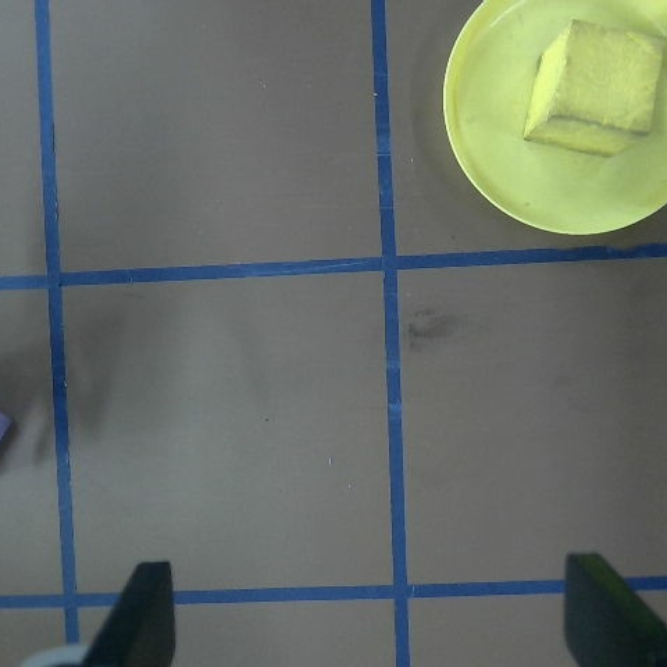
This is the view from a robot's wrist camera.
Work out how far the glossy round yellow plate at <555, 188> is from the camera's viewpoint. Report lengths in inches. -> about 17.5 inches
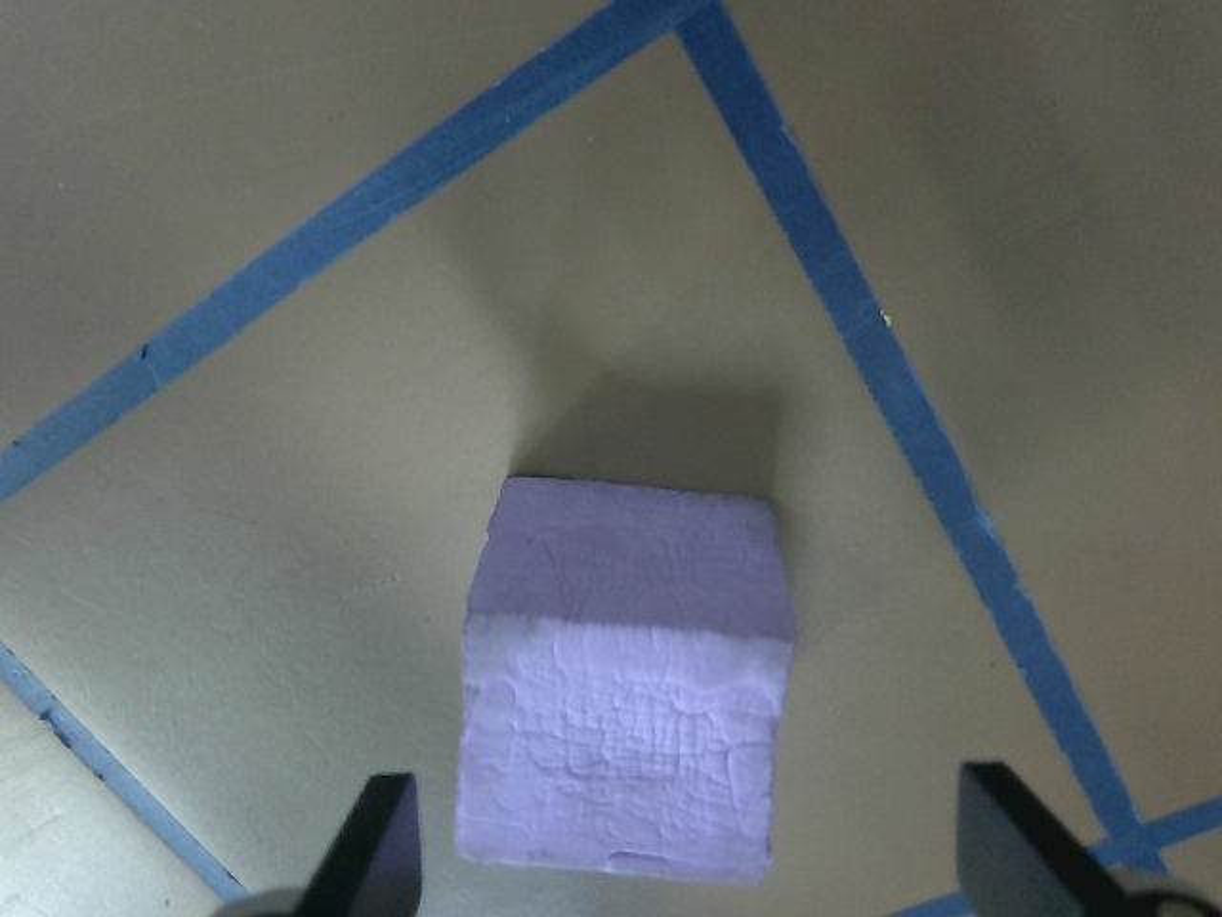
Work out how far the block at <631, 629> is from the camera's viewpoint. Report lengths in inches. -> about 5.9 inches
